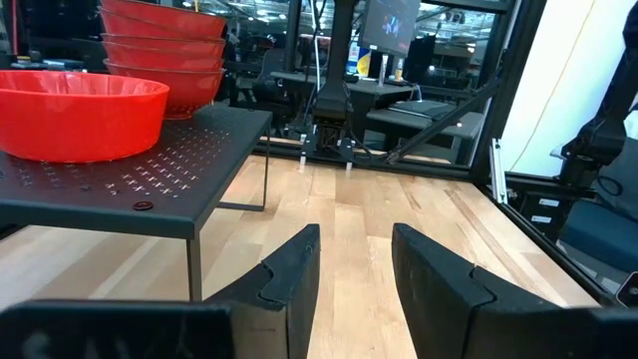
[request] Tell me how far into the scene pixel (584, 279) sits, measured from the camera. Answer in cm. Tell me briefly.
[reply] Relative to the camera, pixel (584, 279) sits at a depth of 44.0 centimeters.
[request] What's the z-distance of pixel (343, 163) from the camera (cm)? Tell me briefly.
[reply] The range from the camera to pixel (343, 163) is 77.6 centimeters.
[request] What distance is pixel (514, 80) from the camera at (cm)? Tell me briefly.
[reply] Pixel (514, 80) has a depth from the camera of 67.7 centimeters.
[request] Where along the depth axis is pixel (387, 237), counting from the camera (cm)? Tell me briefly.
[reply] Along the camera's viewing axis, pixel (387, 237) is 47.8 centimeters out.
